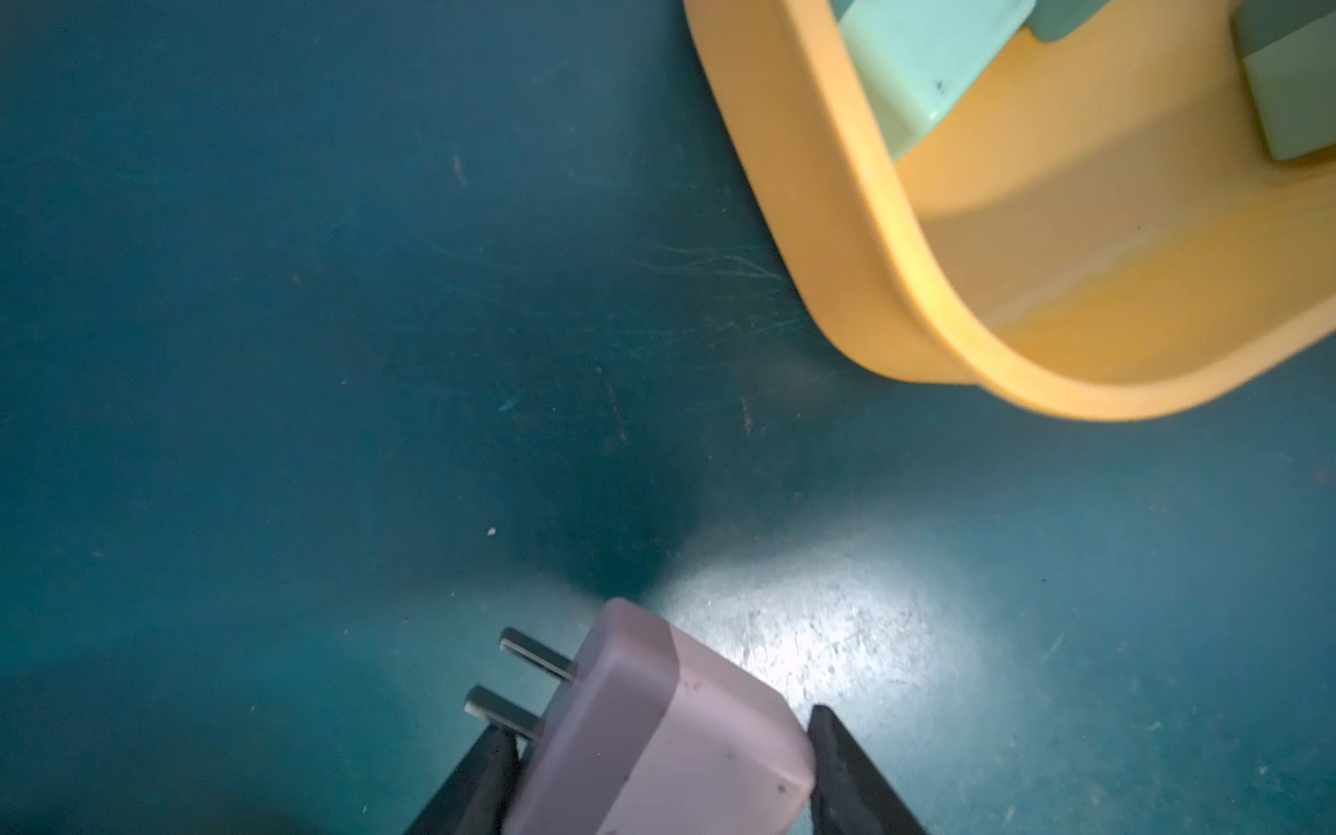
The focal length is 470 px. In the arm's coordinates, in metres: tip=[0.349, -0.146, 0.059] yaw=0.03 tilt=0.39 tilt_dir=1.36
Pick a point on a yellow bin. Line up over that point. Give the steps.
Yellow bin: at (1087, 256)
Spot straight below the gripper: (661, 707)
Gap right in the picture ≈ 0.134 m
Gap up in the picture ≈ 0.098 m
Picture right, in the arm's axes = (cos(yaw), sin(yaw)) = (cos(0.03), sin(0.03)) = (1.000, 0.030)
Picture up, in the arm's axes = (-sin(yaw), cos(yaw)) = (-0.030, 1.000)
Move = gap right × picture right + gap up × picture up = 0.134 × (1.000, 0.030) + 0.098 × (-0.030, 1.000) = (0.131, 0.102) m
Target = tip + move = (0.349, -0.146) + (0.131, 0.102) = (0.480, -0.044) m
Length of the move = √(0.131² + 0.102²) = 0.166 m
Lined up before moving (within 0.02 m)? 0.166 ≥ 0.02, so no
